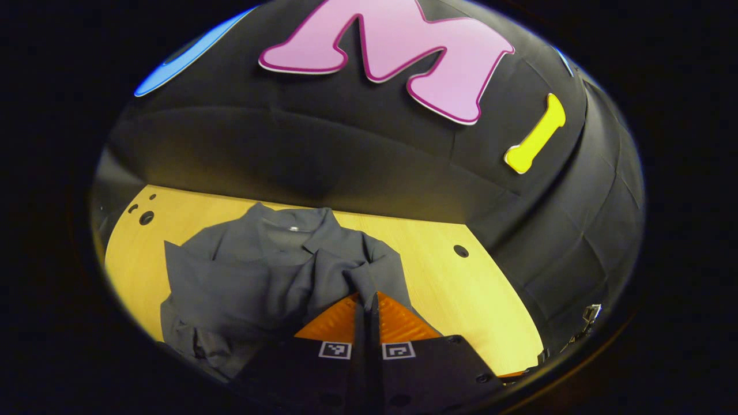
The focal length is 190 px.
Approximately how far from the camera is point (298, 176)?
30.7cm

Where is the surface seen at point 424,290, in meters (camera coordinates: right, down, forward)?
(0.109, 0.173, 0.317)

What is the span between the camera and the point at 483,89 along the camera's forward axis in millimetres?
193

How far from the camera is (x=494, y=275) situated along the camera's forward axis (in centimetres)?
39.7

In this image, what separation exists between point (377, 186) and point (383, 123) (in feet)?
0.491

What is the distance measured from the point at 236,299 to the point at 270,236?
0.147m

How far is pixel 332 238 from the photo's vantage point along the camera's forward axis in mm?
354

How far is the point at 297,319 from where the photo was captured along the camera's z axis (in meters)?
0.187

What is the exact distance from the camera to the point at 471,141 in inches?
11.45

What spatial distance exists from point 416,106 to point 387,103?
4.6 cm

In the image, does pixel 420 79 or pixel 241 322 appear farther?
pixel 420 79

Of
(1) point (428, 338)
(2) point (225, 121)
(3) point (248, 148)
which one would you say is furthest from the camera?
(3) point (248, 148)

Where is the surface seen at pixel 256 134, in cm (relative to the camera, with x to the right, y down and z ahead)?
(-16.9, -13.3, 21.9)

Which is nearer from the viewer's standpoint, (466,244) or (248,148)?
(248,148)

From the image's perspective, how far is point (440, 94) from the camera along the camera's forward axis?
20.6 cm

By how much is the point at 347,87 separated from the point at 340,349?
0.930 ft

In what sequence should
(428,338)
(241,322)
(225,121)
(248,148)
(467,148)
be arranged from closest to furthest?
(428,338), (241,322), (225,121), (248,148), (467,148)

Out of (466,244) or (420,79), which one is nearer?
(420,79)

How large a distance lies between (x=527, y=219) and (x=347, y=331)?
29.21 inches

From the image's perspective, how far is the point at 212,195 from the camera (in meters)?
0.329

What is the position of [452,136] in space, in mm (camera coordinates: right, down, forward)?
(150, -151, 279)

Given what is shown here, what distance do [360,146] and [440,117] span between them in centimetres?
14.2

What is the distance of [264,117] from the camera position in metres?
0.200
